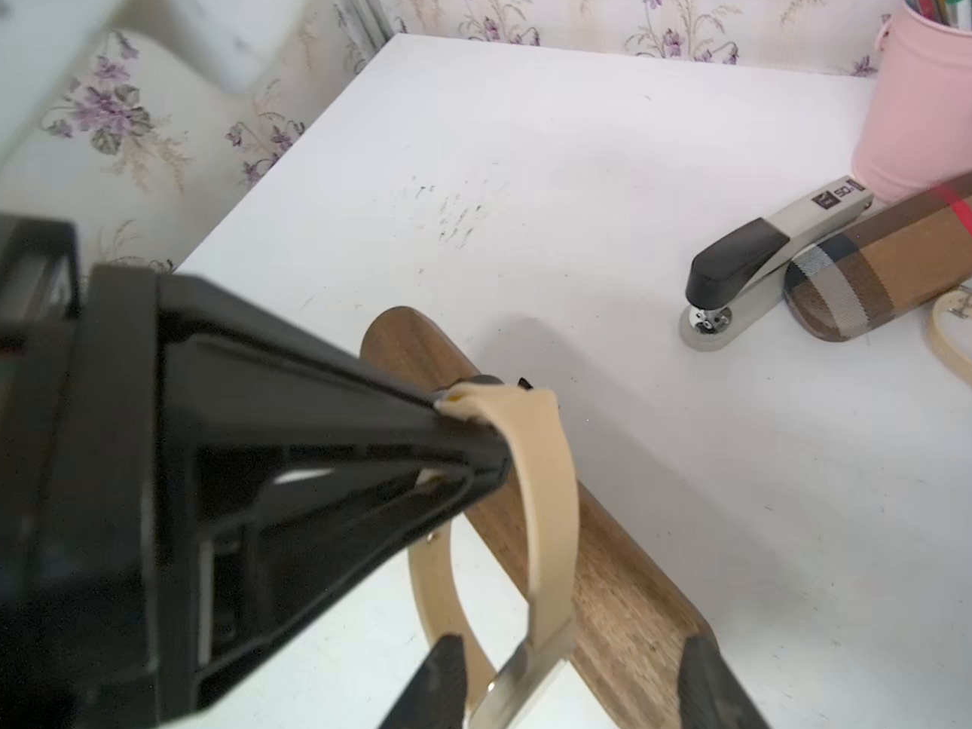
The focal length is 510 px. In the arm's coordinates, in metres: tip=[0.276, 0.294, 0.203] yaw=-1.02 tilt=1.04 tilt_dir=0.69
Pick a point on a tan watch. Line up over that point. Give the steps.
Tan watch: at (552, 488)
Where the gripper would land: (634, 690)
Error right in the picture ≈ -0.002 m
Error up in the picture ≈ 0.029 m
Picture right, in the arm's axes = (cos(yaw), sin(yaw)) = (cos(-1.02), sin(-1.02)) = (0.523, -0.852)
Picture up, in the arm's axes = (-sin(yaw), cos(yaw)) = (0.852, 0.523)
Move = error right × picture right + error up × picture up = -0.002 × (0.523, -0.852) + 0.029 × (0.852, 0.523) = (0.024, 0.017) m
Goal = tip + move = (0.276, 0.294) + (0.024, 0.017) = (0.300, 0.311) m
Length of the move = √(0.024² + 0.017²) = 0.029 m
Already lined up (within 0.02 m)? 0.029 ≥ 0.02, so no
